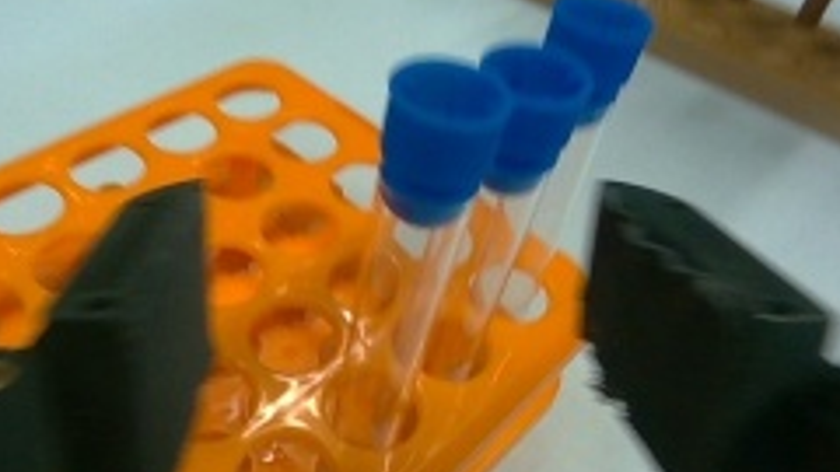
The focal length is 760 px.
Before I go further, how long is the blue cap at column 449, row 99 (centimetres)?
2.3 cm
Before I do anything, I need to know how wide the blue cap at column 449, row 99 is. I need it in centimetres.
1.4 cm
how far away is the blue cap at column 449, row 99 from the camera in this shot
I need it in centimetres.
10.0 cm
